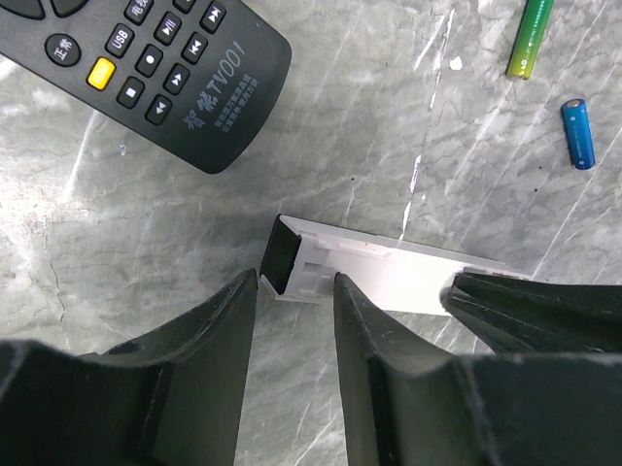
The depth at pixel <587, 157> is 216 mm.
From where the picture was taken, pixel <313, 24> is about 138 mm away.
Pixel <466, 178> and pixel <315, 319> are 105 mm apart.
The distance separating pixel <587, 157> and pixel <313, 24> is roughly 180 mm.
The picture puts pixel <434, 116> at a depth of 174 mm.
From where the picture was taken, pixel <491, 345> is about 163 mm away.
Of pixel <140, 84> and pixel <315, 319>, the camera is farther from pixel <315, 319>.
